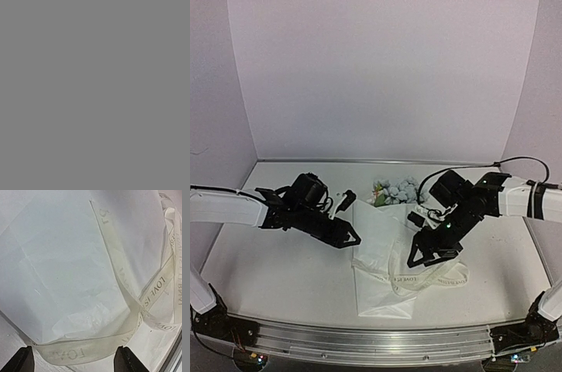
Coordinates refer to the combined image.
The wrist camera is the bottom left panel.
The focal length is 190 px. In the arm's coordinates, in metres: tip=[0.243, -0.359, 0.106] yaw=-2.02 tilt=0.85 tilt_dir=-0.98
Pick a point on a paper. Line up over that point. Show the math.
Paper: at (42, 239)
Going straight down, the gripper lands at: (37, 337)
Offset right in the image ≈ -0.006 m, ignoring height (the point only appears right of the landing spot because of the viewpoint)
Offset up in the image ≈ 0.079 m
Image right, in the arm's axes = (cos(yaw), sin(yaw)) = (cos(-2.02), sin(-2.02)) = (-0.434, -0.901)
Image up, in the arm's axes = (-sin(yaw), cos(yaw)) = (0.901, -0.434)
Move = offset right × image right + offset up × image up = -0.006 × (-0.434, -0.901) + 0.079 × (0.901, -0.434) = (0.074, -0.029) m
Target = tip + move = (0.243, -0.359) + (0.074, -0.029) = (0.317, -0.388) m
Distance to move = √(0.074² + (-0.029)²) = 0.079 m
Lined up before the move (within 0.02 m)? 0.079 ≥ 0.02, so no
